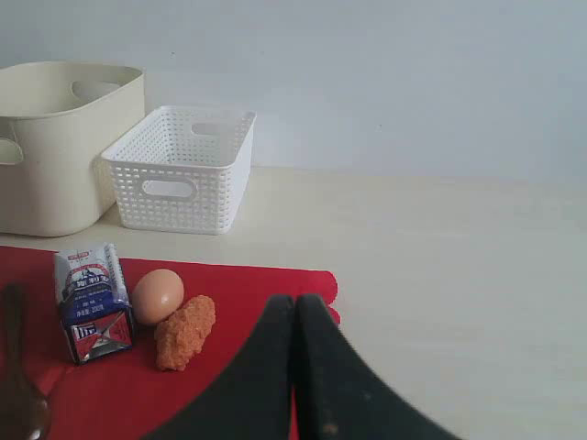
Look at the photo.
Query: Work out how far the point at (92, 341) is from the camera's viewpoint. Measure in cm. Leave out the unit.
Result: 34.2
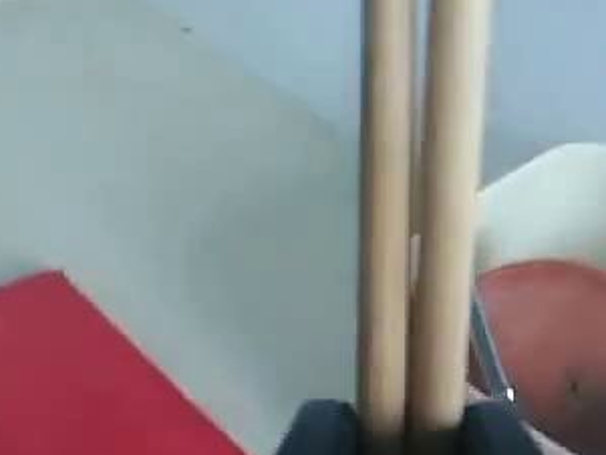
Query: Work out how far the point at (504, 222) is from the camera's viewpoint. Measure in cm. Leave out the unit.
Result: 56.7
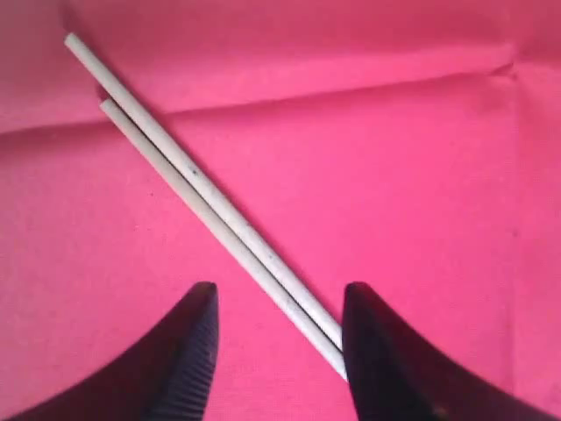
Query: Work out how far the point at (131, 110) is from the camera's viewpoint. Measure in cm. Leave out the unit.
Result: 15.9
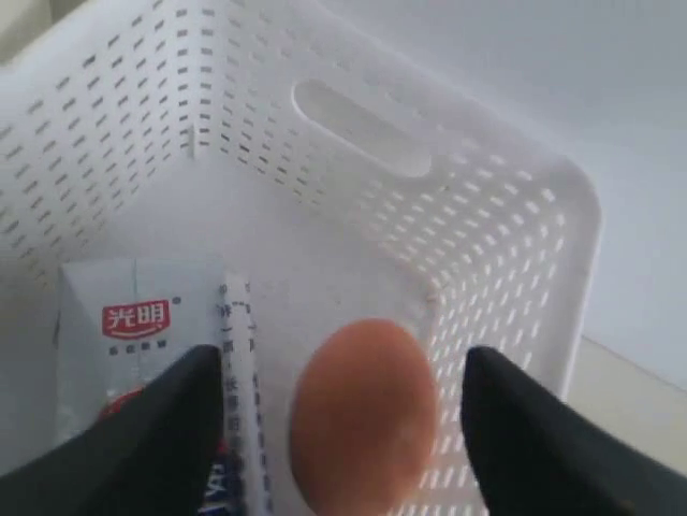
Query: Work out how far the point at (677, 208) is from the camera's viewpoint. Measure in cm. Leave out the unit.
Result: 28.2
